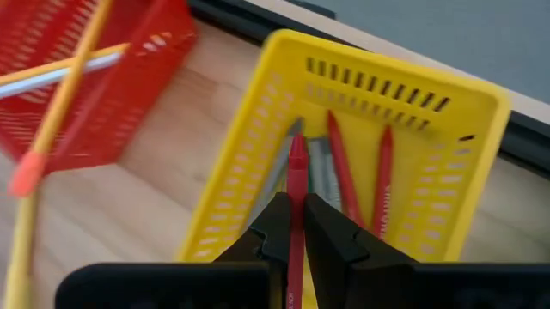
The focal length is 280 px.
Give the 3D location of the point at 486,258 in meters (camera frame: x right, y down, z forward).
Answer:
(0.123, 0.059, 0.159)

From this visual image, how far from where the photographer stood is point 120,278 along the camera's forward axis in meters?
0.035

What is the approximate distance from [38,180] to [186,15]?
14.0 cm

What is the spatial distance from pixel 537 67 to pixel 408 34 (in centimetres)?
7.6

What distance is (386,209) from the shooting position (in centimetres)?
16.9

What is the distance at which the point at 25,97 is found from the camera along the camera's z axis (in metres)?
0.219

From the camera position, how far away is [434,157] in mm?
157

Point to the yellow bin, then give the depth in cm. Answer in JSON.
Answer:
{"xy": [447, 225], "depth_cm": 12.1}

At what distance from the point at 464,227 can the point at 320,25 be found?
15.3cm

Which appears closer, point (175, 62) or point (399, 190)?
point (399, 190)

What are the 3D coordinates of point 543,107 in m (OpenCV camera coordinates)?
(0.152, -0.027, 0.155)

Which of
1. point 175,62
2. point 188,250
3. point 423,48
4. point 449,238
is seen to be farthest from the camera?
point 175,62

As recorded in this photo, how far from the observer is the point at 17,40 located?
20.6 cm

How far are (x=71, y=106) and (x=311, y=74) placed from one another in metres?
0.160

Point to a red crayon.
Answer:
[296, 215]

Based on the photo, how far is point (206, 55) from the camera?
0.220 m

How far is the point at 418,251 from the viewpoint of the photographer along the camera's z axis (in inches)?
5.42

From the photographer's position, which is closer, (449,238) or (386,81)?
(449,238)

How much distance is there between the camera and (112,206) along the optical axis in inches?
8.48
